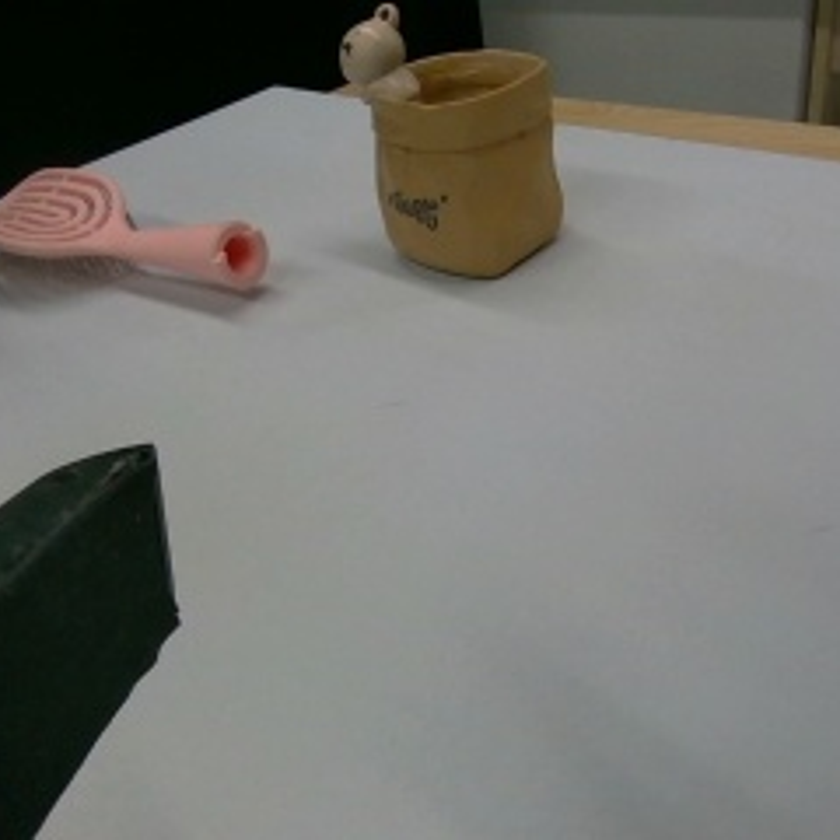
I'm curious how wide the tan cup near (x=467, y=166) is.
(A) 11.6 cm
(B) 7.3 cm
B

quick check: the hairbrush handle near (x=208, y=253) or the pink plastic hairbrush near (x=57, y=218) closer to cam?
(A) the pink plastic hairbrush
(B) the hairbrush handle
B

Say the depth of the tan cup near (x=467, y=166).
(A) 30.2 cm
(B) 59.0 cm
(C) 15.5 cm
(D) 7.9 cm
A

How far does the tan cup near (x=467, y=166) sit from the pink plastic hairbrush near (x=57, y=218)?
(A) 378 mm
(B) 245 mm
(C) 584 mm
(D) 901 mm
B

